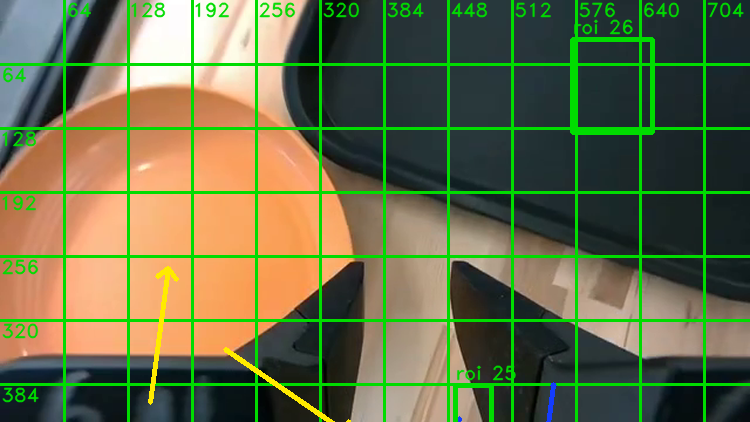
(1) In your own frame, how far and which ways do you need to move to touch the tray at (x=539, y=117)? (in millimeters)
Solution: 96mm to the right; 30mm up; 160mm forward
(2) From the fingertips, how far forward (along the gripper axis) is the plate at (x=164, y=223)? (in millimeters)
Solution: 150mm
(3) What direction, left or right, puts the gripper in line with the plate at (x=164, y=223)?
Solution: left
